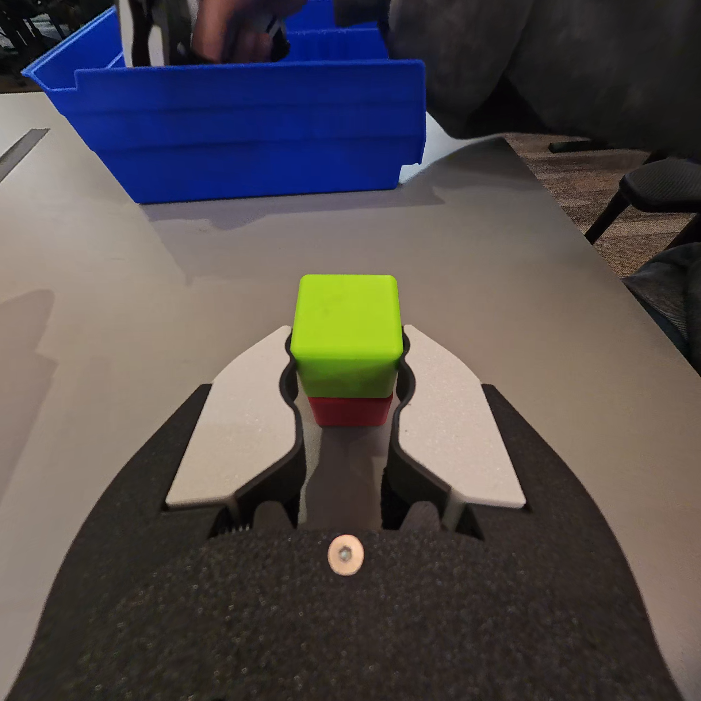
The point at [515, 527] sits 6 centimetres from the camera.
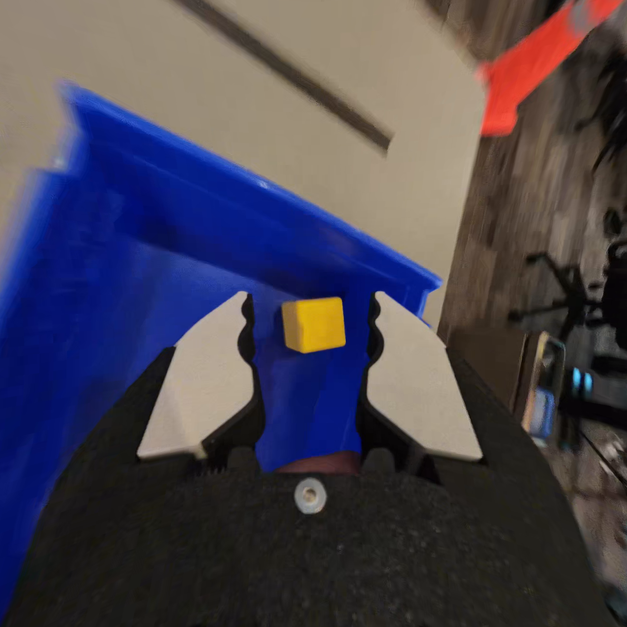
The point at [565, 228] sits 182 centimetres from the camera.
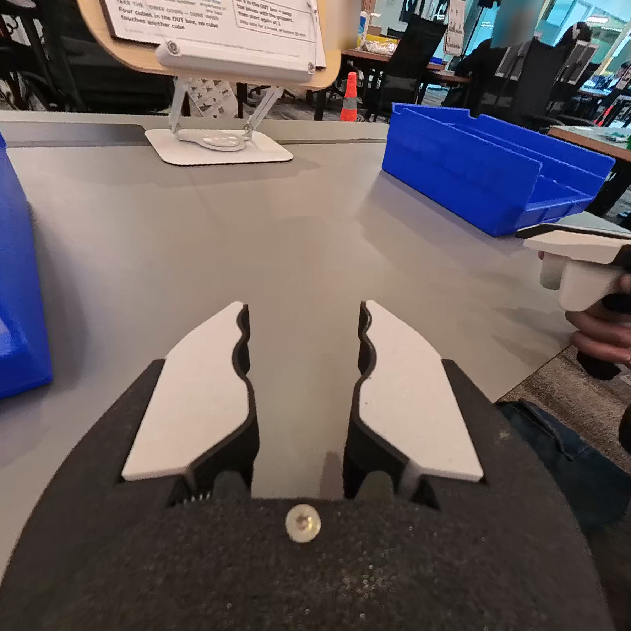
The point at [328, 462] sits 17 centimetres from the camera.
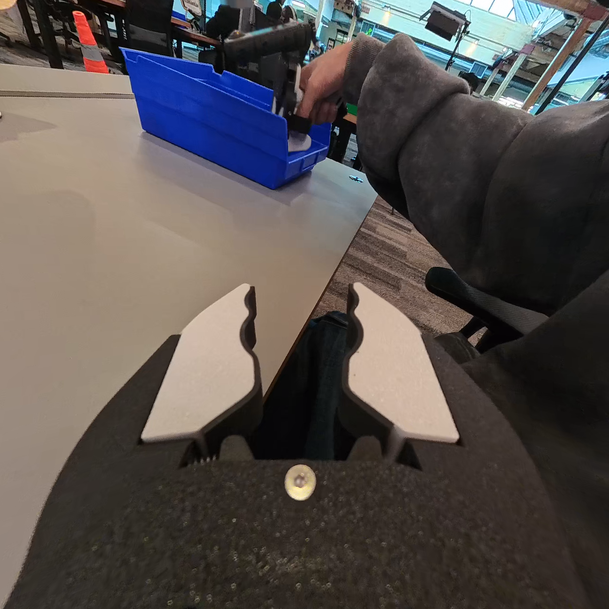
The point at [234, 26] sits 253 centimetres from the camera.
